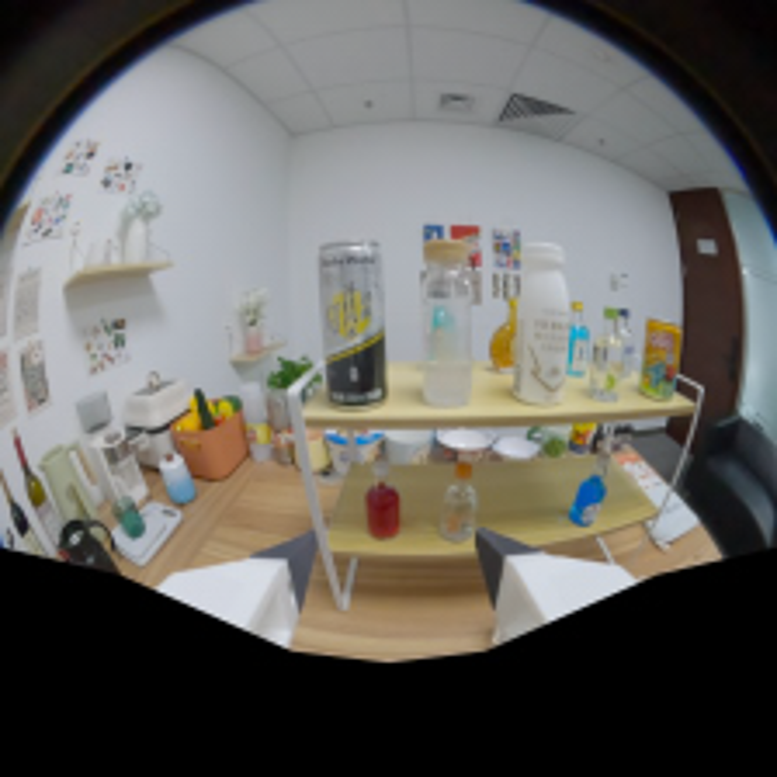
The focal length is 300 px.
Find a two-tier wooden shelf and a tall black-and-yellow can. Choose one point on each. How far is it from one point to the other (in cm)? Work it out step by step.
Two-tier wooden shelf: at (522, 414), depth ≈ 24.4 cm
Tall black-and-yellow can: at (352, 324), depth ≈ 23.8 cm
Offset across the image ≈ 16.2 cm
Depth offset = 24.4 - 23.8 = 0.6 cm
Straight-line distance = √(offset across the image² + depth offset²) = √(16.2² + 0.6²) = 16.2 cm
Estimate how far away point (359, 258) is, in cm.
22.2
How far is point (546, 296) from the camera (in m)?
0.227
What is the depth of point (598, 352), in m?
0.254
